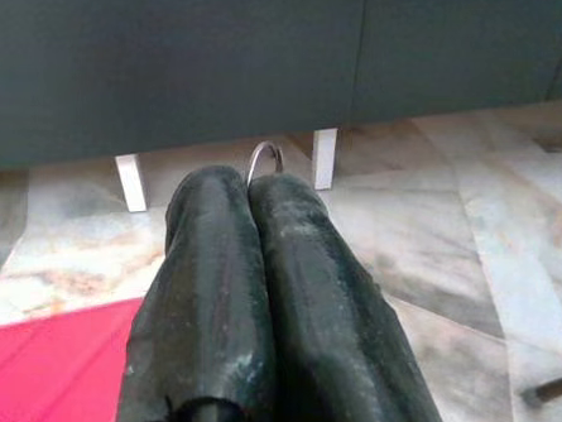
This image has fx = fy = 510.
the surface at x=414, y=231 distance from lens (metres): 1.030
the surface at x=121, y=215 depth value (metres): 1.058
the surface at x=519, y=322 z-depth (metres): 0.885
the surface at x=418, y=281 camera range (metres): 0.940
